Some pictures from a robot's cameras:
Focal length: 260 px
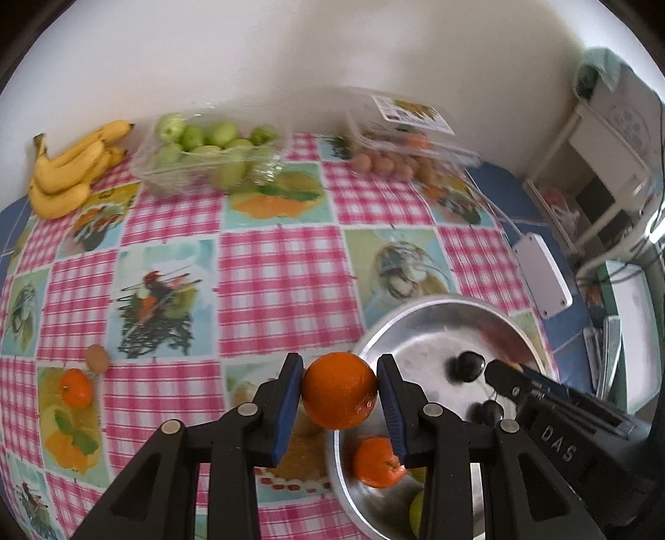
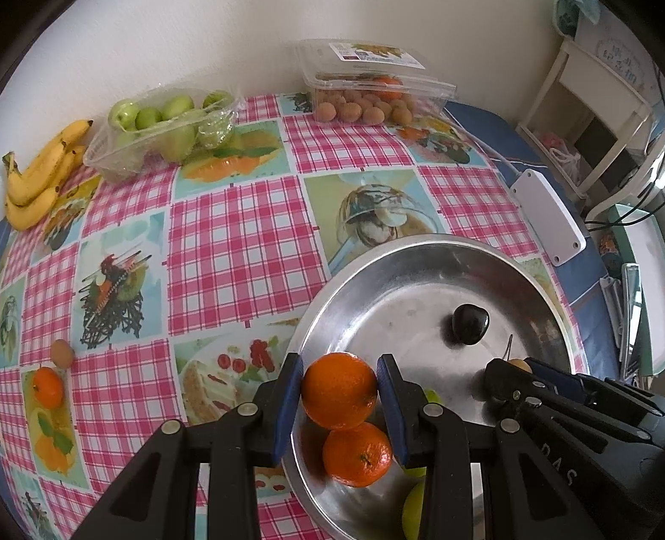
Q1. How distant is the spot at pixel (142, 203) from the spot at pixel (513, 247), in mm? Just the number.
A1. 381

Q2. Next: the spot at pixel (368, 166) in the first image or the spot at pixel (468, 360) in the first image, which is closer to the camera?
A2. spot at pixel (468, 360) in the first image

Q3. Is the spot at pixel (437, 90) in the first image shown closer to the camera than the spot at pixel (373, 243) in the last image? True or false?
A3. false

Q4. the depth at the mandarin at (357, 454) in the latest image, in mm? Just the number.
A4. 110

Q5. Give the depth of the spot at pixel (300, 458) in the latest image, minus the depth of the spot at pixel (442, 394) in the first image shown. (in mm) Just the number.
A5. -92

